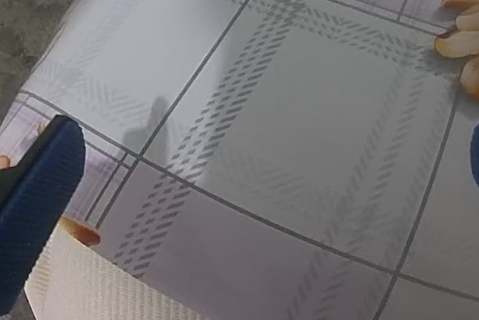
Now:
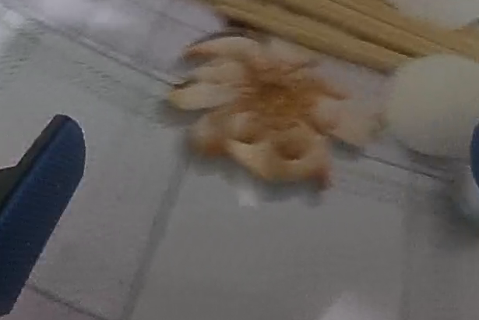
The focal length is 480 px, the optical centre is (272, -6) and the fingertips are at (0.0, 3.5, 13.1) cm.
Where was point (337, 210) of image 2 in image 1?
out of view
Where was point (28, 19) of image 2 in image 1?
out of view
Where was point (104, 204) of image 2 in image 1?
[381, 153]
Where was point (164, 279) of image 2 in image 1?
[437, 223]
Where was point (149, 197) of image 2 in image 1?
[422, 144]
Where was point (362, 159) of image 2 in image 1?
out of view
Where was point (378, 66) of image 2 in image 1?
out of view
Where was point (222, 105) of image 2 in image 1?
out of view
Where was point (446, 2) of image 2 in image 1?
out of view
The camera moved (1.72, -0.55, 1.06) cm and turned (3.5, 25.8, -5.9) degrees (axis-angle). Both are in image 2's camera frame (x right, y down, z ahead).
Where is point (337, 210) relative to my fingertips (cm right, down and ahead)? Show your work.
In image 1: out of view, so can't triangulate
Depth ≈ 17.8 cm
Right of the camera ≈ 2.6 cm
Down from the camera ≈ 8.7 cm
From the fingertips = (right, down, depth) − fingertips = (2.6, 8.7, 17.8) − (0.0, 3.5, 13.1) = (2.6, 5.2, 4.7) cm
Between the fingers? no
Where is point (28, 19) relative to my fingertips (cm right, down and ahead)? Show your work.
In image 1: out of view, so can't triangulate
Depth ≈ 19.2 cm
Right of the camera ≈ -10.8 cm
Down from the camera ≈ 1.1 cm
From the fingertips = (right, down, depth) − fingertips = (-10.8, 1.1, 19.2) − (0.0, 3.5, 13.1) = (-10.8, -2.4, 6.1) cm
Between the fingers? no
